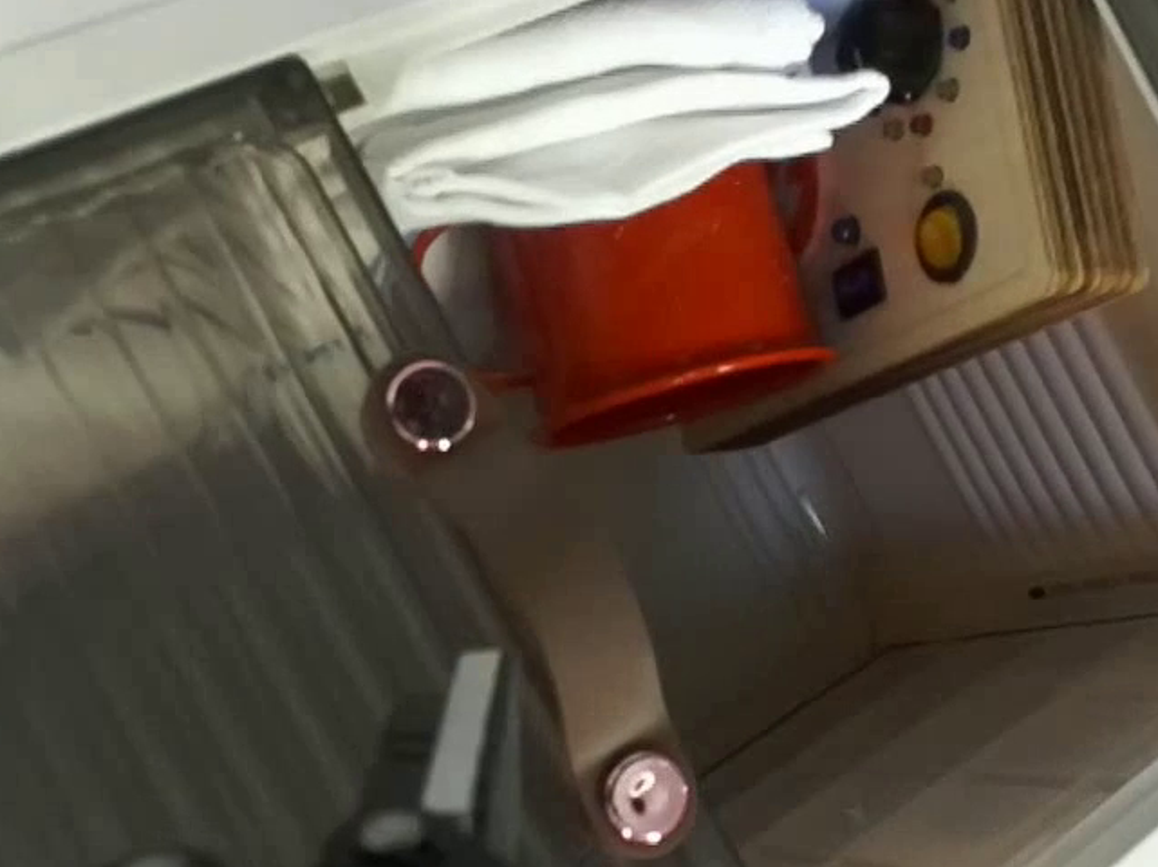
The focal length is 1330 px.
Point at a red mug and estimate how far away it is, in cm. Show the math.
Position in the image: (660, 324)
Edge pixels: (517, 344), (796, 270)
Size in the image = √((796 − 517)² + (344 − 270)²) = 289 px
Physical size ≈ 7.9 cm
Depth = focal length × physical size ÷ size in the image = 1330 × 7.9 ÷ 289 = 36.4 cm
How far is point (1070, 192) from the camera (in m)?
0.310
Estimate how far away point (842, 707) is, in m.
0.519
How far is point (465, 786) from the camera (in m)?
0.126
